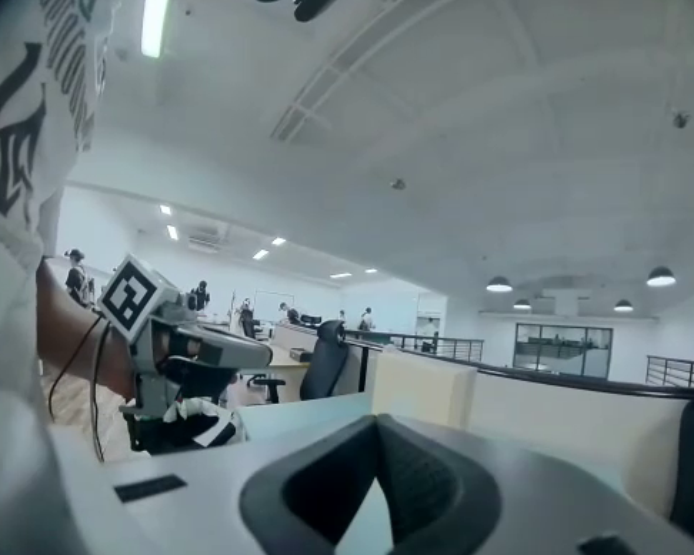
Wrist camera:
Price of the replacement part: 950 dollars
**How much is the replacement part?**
The replacement part costs 950 dollars.

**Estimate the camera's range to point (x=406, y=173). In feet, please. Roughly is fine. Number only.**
11

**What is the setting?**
It is a large, open office-like room with white walls and ceiling lights.

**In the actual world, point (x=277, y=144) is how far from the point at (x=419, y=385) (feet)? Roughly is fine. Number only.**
11

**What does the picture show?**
A wide-angle view of a large white indoor space with desks, a black office chair, several people in the background, and a person's arm wearing a device with a black-and-white square marker, with dark gripper fingers in the foreground.

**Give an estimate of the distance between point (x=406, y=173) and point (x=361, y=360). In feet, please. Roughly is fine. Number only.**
10

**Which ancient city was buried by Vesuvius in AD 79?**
Pompeii was buried by the eruption of Mount Vesuvius in AD 79.

